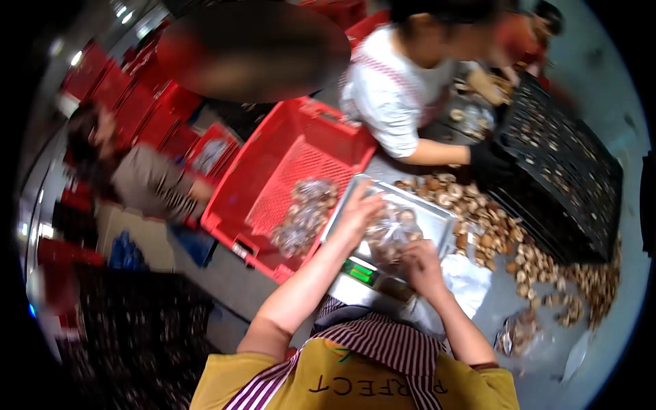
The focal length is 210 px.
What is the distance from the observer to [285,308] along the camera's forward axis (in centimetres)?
34.7

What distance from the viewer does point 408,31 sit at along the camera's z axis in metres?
0.28

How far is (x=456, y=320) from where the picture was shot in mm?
327

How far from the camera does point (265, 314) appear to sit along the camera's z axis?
34.2 centimetres

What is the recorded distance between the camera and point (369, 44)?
36.1 cm

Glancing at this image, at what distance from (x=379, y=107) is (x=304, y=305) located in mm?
445

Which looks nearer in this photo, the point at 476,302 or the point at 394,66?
the point at 394,66

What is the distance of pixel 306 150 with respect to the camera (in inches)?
40.53

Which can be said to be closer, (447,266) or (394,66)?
(394,66)

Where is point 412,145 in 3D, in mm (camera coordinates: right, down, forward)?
(211, -164, 544)

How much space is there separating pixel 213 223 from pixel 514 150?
948 mm

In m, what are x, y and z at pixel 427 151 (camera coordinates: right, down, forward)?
(0.250, -0.147, 0.524)

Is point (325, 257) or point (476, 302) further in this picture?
point (476, 302)

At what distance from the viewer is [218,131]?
1582 millimetres

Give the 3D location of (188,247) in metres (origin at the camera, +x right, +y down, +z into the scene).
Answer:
(-1.421, 0.408, 1.634)

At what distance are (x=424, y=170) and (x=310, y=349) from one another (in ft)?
2.14

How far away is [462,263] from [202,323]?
1.85 m

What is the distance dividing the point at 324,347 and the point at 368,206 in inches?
11.66

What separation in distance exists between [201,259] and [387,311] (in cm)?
173.9

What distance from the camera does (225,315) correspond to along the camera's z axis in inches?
52.13

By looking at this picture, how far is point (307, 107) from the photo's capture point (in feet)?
2.45
